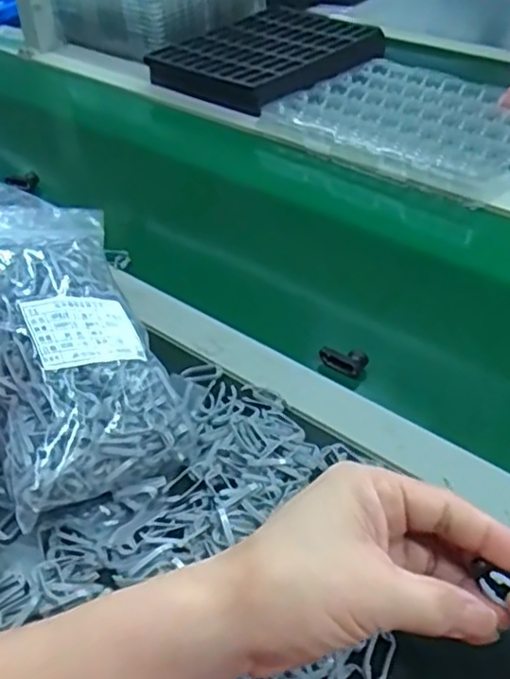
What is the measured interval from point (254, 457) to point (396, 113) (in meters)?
0.52

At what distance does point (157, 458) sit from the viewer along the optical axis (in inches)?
16.65

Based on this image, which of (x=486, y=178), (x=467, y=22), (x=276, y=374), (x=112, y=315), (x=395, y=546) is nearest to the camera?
(x=395, y=546)

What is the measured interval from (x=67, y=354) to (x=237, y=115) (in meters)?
0.51

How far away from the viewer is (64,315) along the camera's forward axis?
407 mm

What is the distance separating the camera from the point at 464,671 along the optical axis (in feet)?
1.14

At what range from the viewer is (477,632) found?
0.30m

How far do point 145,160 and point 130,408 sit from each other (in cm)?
75.5

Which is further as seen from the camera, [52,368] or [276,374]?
[276,374]

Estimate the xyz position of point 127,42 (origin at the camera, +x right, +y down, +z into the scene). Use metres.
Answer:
(-0.188, -0.436, 0.993)

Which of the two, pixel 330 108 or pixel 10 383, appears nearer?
pixel 10 383

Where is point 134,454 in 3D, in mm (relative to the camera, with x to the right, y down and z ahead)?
(-72, 69, 408)

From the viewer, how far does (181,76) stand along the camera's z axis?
888 millimetres

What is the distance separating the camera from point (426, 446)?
1.549 feet

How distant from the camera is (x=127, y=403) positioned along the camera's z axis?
1.341 ft

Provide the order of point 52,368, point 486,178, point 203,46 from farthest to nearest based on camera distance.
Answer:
1. point 203,46
2. point 486,178
3. point 52,368

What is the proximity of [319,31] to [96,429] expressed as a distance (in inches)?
30.64

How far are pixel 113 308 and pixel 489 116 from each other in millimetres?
551

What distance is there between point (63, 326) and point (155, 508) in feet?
0.41

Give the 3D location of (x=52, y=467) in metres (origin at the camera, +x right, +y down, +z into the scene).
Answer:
(-0.111, 0.070, 0.371)

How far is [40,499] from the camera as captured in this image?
364 mm

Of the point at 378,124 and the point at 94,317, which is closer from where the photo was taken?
the point at 94,317

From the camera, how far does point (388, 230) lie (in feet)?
2.54
